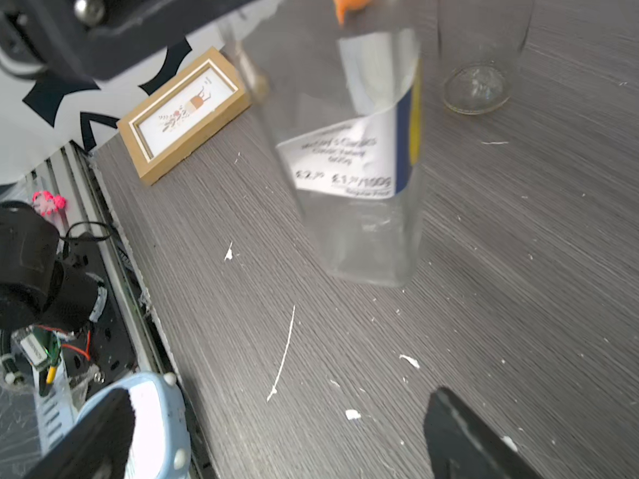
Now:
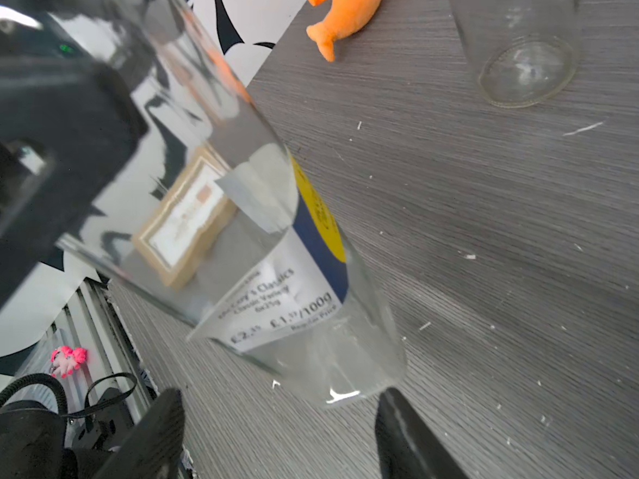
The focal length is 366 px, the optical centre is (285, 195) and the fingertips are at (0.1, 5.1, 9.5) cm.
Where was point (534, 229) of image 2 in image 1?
[438, 199]
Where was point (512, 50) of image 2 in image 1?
[474, 68]
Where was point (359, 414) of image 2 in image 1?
[286, 286]
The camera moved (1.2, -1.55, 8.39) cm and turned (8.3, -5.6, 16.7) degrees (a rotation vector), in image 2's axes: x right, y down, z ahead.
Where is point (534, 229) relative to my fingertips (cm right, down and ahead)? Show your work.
In image 1: (438, 199)
Lens distortion: small
With the camera's turn undone = (438, 199) rotated by (-8.3, 5.6, -16.7) degrees = (484, 201)
Disparity in x = 484 - 534 = -50 px
Pixels from centre = 484 - 285 = 199 px
Depth = (focal length · move right - pixels from centre · move ahead) / disparity = (366 · 1.2 - 199 · 8.39) / (-50) = (439.2 - 1669.61) / (-50) = -1230.41 / (-50) = 24.6 cm
Right of the camera ≈ 16.8 cm
Down from the camera ≈ 2.1 cm
From the fingertips = (right, down, depth) - fingertips = (16.8, 2.1, 24.6) - (0.1, 5.1, 9.5) = (16.7, -3.0, 15.1) cm
If I closed now, would that point be between the fingertips? no
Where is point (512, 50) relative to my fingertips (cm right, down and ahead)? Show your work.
In image 1: (474, 68)
Lens distortion: small, but non-square pixels can throw off triangulation
Depth ≈ 25.0 cm
Right of the camera ≈ 15.6 cm
Down from the camera ≈ -9.3 cm
From the fingertips = (right, down, depth) - fingertips = (15.6, -9.3, 25.0) - (0.1, 5.1, 9.5) = (15.5, -14.4, 15.5) cm
If I closed now, would that point be between the fingertips? no
